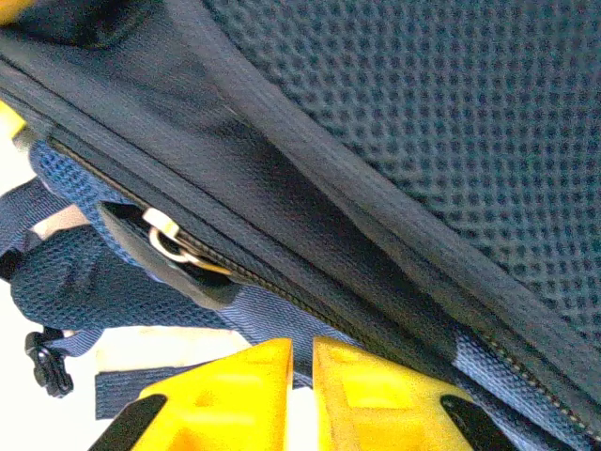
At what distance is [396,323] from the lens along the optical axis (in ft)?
0.250

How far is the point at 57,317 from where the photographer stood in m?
0.188

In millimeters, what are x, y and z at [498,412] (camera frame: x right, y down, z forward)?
(43, 40, 79)

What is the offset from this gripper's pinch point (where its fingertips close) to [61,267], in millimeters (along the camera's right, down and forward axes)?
(-126, -12, 98)

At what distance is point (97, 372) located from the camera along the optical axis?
0.695 feet

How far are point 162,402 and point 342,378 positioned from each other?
32 mm

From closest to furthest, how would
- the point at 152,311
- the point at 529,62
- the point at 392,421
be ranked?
1. the point at 392,421
2. the point at 529,62
3. the point at 152,311

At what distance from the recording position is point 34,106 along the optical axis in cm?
8.6

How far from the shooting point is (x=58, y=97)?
8.6cm

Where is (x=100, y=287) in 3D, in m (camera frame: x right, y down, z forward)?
(-0.102, 0.032, 0.189)

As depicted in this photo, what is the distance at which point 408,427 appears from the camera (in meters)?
0.058

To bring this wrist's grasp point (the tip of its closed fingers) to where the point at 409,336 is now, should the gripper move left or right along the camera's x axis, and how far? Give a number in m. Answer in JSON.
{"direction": "right", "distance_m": 0.022}

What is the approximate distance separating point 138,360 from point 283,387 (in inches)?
6.62

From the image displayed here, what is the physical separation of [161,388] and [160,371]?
0.150 m

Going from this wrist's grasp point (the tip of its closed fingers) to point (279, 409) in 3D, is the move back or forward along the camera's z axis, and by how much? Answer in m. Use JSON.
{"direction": "back", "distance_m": 0.031}

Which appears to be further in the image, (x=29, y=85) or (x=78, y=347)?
(x=78, y=347)

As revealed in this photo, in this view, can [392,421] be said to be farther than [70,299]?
No

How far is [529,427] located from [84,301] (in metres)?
0.194

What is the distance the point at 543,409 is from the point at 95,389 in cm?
22.2

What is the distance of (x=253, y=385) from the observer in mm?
69

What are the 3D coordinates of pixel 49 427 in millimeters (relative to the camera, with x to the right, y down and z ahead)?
(-147, 119, 215)

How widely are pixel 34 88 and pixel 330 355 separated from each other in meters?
0.091

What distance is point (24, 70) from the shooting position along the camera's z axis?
0.083 metres

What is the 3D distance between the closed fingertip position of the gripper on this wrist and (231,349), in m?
0.106

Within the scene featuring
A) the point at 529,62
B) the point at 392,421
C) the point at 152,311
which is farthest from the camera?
the point at 152,311

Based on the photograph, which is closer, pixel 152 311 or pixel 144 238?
pixel 144 238

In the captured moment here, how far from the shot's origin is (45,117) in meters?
0.087
